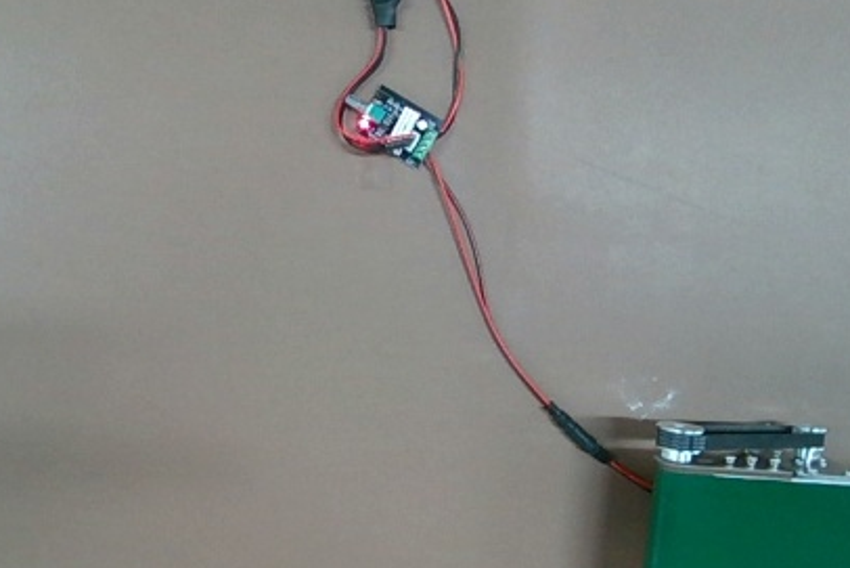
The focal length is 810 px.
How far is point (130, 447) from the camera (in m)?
0.567
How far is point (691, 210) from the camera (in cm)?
54.8
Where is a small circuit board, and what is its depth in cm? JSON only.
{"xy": [388, 116], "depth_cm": 53.0}
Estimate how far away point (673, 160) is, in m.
0.543
